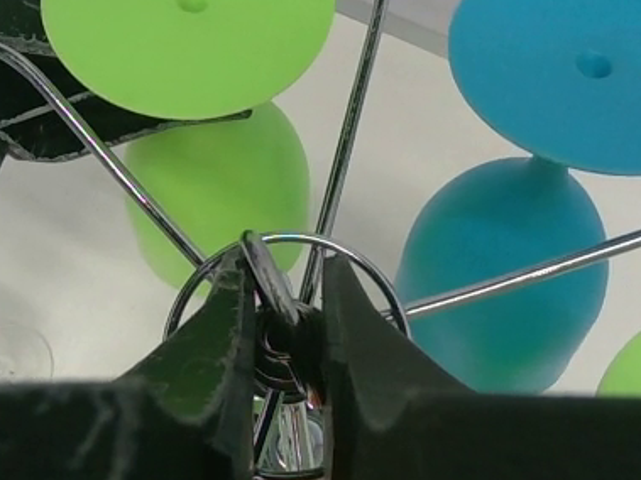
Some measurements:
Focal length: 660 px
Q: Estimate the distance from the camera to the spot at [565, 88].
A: Looks like 156 mm.
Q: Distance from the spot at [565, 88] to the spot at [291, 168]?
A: 121 mm
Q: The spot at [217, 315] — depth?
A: Depth: 105 mm.
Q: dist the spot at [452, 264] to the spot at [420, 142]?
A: I'd say 305 mm.
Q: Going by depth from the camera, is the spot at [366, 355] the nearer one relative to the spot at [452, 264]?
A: yep
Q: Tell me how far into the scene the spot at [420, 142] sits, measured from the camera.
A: That's 535 mm.
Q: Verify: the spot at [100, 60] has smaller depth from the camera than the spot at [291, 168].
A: yep
